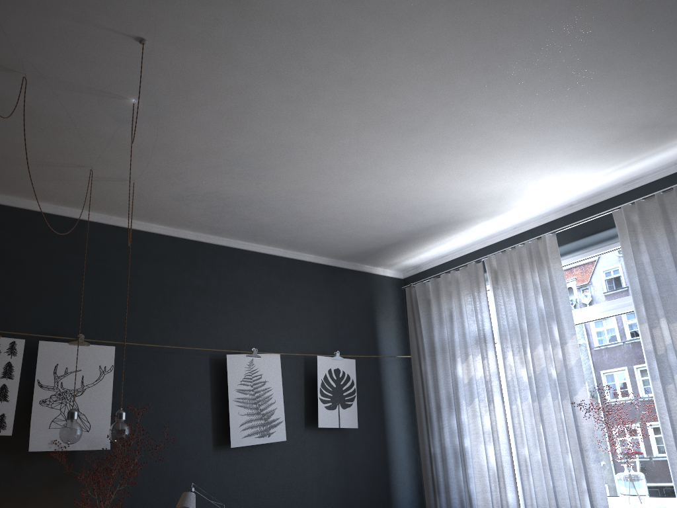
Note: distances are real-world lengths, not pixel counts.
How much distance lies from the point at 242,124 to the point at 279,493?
2743mm

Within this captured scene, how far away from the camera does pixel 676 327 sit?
3.56 m

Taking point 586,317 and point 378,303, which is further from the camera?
point 378,303

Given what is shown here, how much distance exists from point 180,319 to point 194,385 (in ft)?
1.60

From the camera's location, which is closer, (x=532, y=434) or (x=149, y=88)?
(x=149, y=88)

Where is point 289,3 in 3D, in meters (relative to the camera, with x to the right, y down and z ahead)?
(-0.19, -1.04, 2.34)

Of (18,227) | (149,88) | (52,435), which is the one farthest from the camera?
(18,227)

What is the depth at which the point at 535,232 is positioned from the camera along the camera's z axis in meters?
4.71

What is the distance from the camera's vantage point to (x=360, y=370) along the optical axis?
5.17 metres

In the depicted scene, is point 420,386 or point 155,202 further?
point 420,386

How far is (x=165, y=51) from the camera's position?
8.40 ft

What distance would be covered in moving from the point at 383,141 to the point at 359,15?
1.04 m

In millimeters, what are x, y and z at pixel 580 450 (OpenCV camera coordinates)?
(1618, 1246, 3913)

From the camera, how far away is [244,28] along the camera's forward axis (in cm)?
246

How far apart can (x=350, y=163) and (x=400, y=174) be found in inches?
15.1

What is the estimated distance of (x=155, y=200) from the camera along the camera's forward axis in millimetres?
3955

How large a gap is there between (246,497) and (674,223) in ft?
11.2

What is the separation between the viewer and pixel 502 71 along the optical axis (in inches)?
112

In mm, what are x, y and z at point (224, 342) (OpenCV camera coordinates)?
(-863, 602, 4436)

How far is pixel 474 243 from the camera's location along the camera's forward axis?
5138 mm

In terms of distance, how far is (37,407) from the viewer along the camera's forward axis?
3456 mm

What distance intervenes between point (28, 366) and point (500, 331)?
3303 mm

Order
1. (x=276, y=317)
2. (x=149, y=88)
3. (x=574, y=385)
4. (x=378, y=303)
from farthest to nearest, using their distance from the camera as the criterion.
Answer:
(x=378, y=303), (x=276, y=317), (x=574, y=385), (x=149, y=88)
